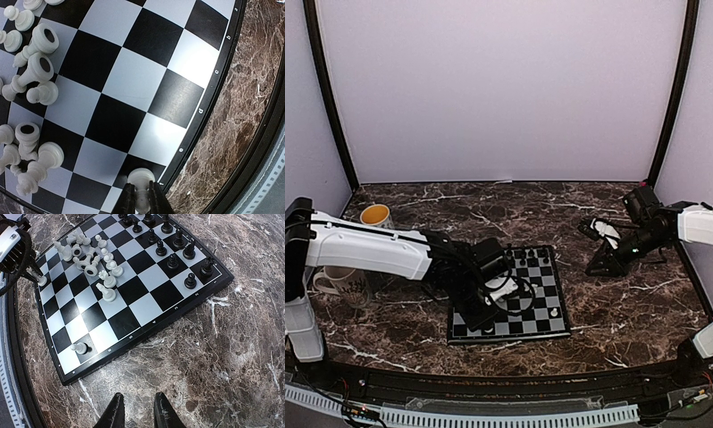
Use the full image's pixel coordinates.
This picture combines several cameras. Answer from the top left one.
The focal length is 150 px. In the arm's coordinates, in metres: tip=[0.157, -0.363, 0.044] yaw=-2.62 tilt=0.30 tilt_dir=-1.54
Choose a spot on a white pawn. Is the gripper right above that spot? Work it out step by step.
White pawn: pixel (141, 177)
Where the gripper would land: (142, 188)
Error right in the image ≈ 0.000 m
Error up in the image ≈ 0.007 m
Image right, in the arm's axes = (cos(yaw), sin(yaw)) = (cos(-2.62), sin(-2.62)) = (-0.867, -0.498)
Image up, in the arm's axes = (-sin(yaw), cos(yaw)) = (0.498, -0.867)
Move = error right × image right + error up × image up = 0.000 × (-0.867, -0.498) + 0.007 × (0.498, -0.867) = (0.003, -0.006) m
Target = tip + move = (0.157, -0.363) + (0.003, -0.006) = (0.160, -0.369) m
Distance to move = √(0.003² + (-0.006)²) = 0.007 m
Lined up (within 0.02 m)? 0.007 < 0.02, so yes
